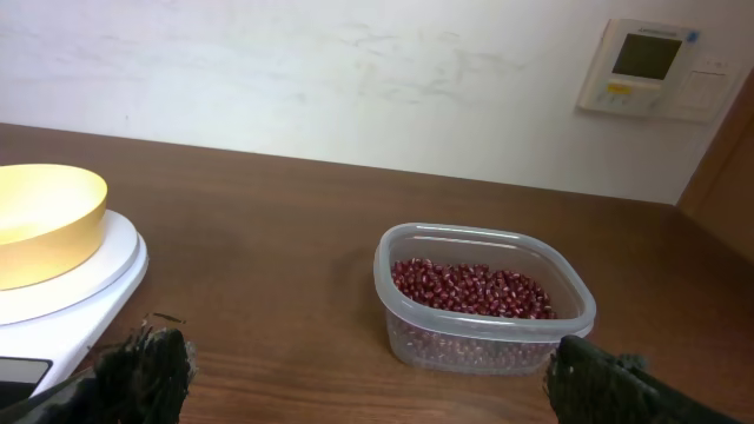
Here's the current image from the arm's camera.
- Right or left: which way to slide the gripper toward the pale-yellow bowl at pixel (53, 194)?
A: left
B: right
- A
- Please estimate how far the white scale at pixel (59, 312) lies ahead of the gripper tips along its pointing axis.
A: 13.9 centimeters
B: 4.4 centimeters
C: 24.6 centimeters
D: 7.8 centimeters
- A
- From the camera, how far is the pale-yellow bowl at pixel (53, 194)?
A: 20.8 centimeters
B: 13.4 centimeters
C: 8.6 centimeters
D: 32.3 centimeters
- D
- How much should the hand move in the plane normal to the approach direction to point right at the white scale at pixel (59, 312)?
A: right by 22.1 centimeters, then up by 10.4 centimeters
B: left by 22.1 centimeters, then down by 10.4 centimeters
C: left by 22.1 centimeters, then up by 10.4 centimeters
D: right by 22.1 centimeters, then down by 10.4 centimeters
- B
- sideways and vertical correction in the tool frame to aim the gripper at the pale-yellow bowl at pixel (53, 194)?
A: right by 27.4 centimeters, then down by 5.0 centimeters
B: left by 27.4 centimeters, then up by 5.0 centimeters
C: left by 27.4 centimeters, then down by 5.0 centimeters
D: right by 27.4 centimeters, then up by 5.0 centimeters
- C
